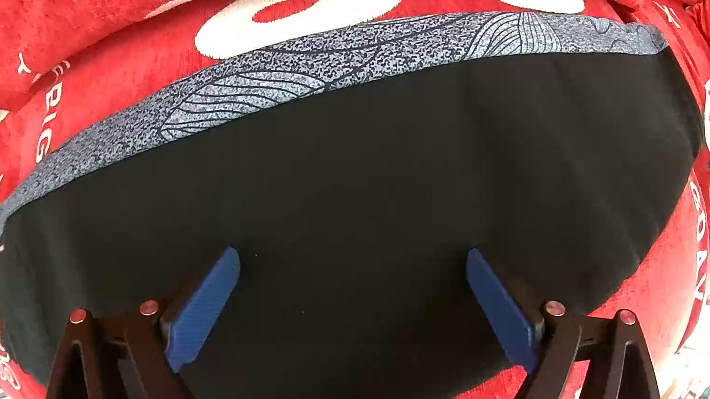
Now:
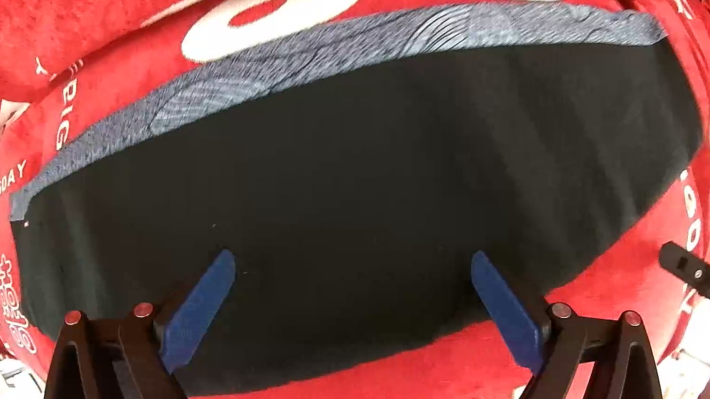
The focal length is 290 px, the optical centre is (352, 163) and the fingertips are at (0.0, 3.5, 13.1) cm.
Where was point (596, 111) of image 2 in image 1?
[622, 115]
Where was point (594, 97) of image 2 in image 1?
[617, 104]
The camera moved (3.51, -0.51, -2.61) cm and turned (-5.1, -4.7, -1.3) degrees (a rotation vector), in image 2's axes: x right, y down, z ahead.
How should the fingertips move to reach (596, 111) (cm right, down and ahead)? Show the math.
In image 1: (622, 115)
Lens distortion: too large to triangulate
Depth by eye: about 13.9 cm
Right of the camera: about 16.1 cm
Down from the camera: about -3.5 cm
Offset = (right, down, depth) - fingertips = (16.1, -3.5, 13.9) - (0.0, 3.5, 13.1) = (16.1, -7.0, 0.8) cm
Is that point where the fingertips would close? no
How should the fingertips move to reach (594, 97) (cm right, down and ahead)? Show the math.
In image 1: (617, 104)
Lens distortion: too large to triangulate
Depth by eye: about 14.0 cm
Right of the camera: about 16.2 cm
Down from the camera: about -4.4 cm
Offset = (right, down, depth) - fingertips = (16.2, -4.4, 14.0) - (0.0, 3.5, 13.1) = (16.2, -7.9, 0.9) cm
Is that point where the fingertips would close? no
